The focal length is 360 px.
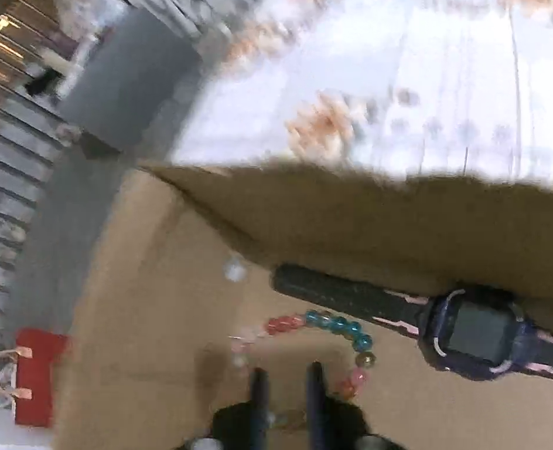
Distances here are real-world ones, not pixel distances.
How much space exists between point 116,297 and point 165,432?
90 millimetres

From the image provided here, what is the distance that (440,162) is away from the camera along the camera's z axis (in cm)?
20.3

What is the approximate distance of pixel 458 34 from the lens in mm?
236

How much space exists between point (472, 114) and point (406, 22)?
12.9 centimetres

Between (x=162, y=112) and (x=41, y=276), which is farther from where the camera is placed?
(x=41, y=276)

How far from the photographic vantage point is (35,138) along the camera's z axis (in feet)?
6.562

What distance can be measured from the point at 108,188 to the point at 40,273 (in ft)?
2.315

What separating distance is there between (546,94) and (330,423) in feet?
0.782

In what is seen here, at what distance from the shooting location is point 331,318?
19.0cm

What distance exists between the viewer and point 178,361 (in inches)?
7.67

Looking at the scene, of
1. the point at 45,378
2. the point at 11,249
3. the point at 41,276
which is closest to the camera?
the point at 45,378

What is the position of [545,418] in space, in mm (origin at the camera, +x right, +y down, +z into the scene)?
(123, 80, 111)

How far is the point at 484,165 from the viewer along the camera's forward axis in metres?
0.187

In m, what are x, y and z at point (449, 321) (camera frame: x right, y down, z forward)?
(0.078, 0.041, 0.145)

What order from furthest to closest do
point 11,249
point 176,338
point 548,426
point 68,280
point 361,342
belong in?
point 11,249 → point 68,280 → point 176,338 → point 361,342 → point 548,426

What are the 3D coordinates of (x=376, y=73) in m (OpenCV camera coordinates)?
(0.077, -0.123, 0.262)

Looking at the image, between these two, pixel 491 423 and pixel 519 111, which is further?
pixel 519 111

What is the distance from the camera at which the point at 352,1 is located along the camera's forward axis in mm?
327

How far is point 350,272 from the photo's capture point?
0.193 meters

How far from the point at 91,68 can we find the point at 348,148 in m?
1.337

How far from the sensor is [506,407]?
0.406 feet

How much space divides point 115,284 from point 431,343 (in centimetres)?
15.8

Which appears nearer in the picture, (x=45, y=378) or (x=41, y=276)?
(x=45, y=378)
